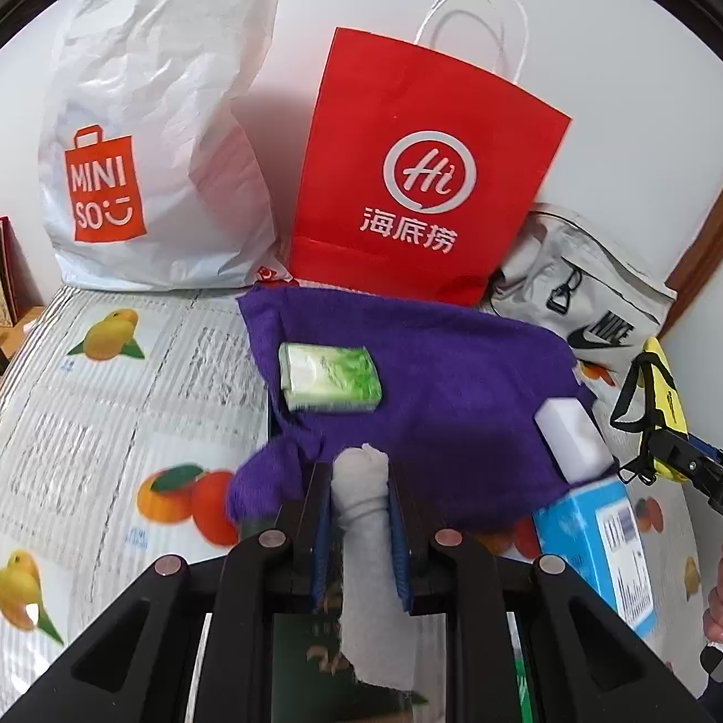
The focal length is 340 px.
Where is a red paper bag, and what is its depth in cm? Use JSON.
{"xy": [419, 184], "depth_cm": 27.2}
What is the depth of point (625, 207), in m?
0.371
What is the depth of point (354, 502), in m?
0.104
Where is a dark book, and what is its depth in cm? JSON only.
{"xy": [330, 657], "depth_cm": 12.0}
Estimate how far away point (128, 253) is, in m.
0.229
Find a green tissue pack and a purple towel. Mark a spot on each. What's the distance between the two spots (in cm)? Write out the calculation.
Green tissue pack: pixel (330, 379), depth: about 25.4 cm
Purple towel: pixel (436, 390), depth: about 31.1 cm
Gap across the image: about 9.3 cm
Depth gap = 31.1 - 25.4 = 5.7 cm
Total distance = sqrt(gap across the image^2 + depth gap^2) = sqrt(9.3^2 + 5.7^2) = 10.9 cm
